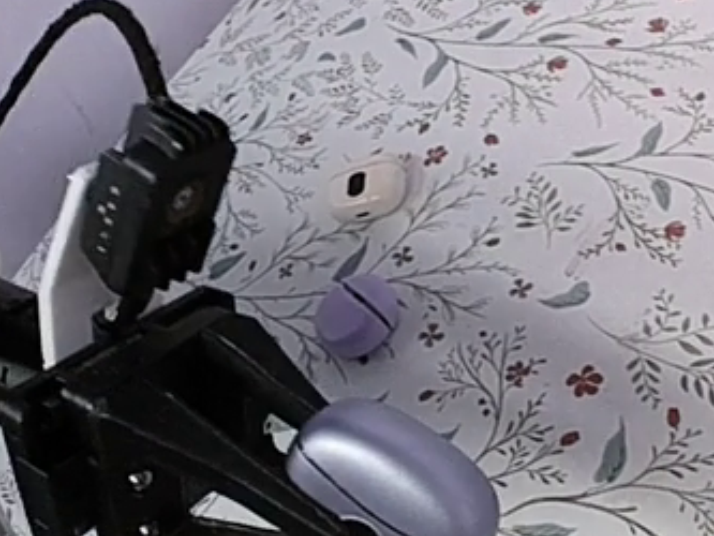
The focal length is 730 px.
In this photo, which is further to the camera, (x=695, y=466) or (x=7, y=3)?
(x=7, y=3)

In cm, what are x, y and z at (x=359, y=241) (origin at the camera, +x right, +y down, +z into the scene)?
(0.1, -1.7, 46.4)

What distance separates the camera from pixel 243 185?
565 millimetres

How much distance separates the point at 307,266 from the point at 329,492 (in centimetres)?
29.0

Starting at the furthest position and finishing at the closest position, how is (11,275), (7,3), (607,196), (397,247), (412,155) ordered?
(11,275) → (7,3) → (412,155) → (397,247) → (607,196)

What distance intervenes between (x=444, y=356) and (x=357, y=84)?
0.27 metres

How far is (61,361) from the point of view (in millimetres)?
218

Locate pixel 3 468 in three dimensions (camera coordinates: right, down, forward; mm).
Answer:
(-279, 159, 517)

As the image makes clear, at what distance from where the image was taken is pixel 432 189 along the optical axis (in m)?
0.46

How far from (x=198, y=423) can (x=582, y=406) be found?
0.20 meters

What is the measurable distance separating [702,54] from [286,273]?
30.4 cm

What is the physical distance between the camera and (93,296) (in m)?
0.22

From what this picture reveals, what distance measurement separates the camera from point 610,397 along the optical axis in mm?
323

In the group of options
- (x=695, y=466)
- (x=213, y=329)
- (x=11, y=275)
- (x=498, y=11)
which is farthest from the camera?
(x=11, y=275)

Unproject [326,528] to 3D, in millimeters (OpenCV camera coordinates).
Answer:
(-8, 72, 192)

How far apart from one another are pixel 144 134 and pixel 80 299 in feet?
0.20

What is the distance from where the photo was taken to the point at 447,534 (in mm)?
186

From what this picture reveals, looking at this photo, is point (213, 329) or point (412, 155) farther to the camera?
point (412, 155)

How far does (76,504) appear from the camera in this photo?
0.688 ft

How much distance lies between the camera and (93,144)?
78.3 centimetres

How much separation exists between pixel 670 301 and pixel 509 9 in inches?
11.42

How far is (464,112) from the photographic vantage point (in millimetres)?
485
